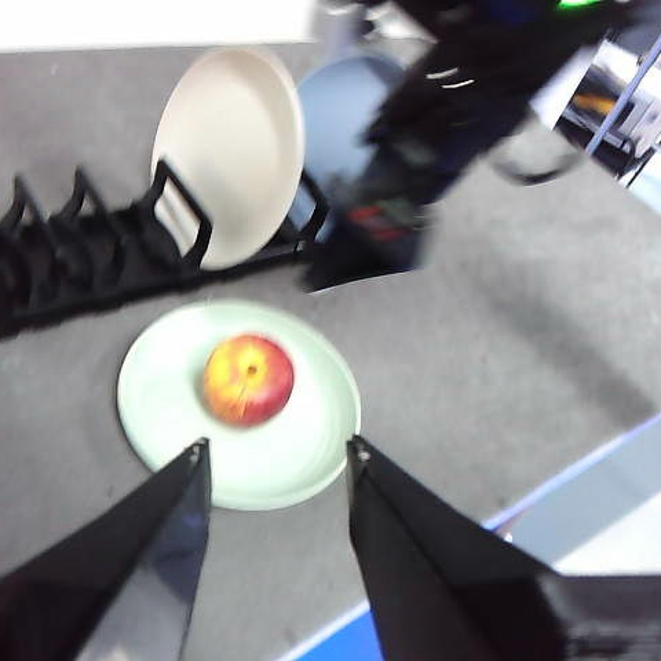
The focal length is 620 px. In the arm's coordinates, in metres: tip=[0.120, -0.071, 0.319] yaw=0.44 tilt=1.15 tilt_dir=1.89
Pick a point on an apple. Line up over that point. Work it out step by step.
Apple: pixel (249, 379)
Spot straight below the gripper: below the picture
Offset right in the picture ~ 0.037 m
Offset up in the picture ~ 0.231 m
Picture right, in the arm's axes = (cos(yaw), sin(yaw)) = (cos(0.44), sin(0.44)) = (0.905, 0.426)
Picture up, in the arm's axes = (-sin(yaw), cos(yaw)) = (-0.426, 0.905)
Move = offset right * picture right + offset up * picture up = 0.037 * (0.905, 0.426) + 0.231 * (-0.426, 0.905) = (-0.065, 0.225) m
Goal = tip + move = (0.120, -0.071) + (-0.065, 0.225) = (0.055, 0.154) m
Length of the move = sqrt((-0.065)**2 + 0.225**2) = 0.234 m
Lined up before moving (within 0.02 m)? 0.234 >= 0.02, so no
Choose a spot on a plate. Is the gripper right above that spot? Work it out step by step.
Plate: pixel (160, 426)
Spot straight below the gripper: below the picture
Offset right in the picture ~ -0.023 m
Offset up in the picture ~ 0.221 m
Picture right, in the arm's axes = (cos(yaw), sin(yaw)) = (cos(0.44), sin(0.44)) = (0.905, 0.426)
Picture up, in the arm's axes = (-sin(yaw), cos(yaw)) = (-0.426, 0.905)
Move = offset right * picture right + offset up * picture up = -0.023 * (0.905, 0.426) + 0.221 * (-0.426, 0.905) = (-0.115, 0.190) m
Goal = tip + move = (0.120, -0.071) + (-0.115, 0.190) = (0.005, 0.119) m
Length of the move = sqrt((-0.115)**2 + 0.190**2) = 0.222 m
Lined up (within 0.02 m)? 0.222 >= 0.02, so no
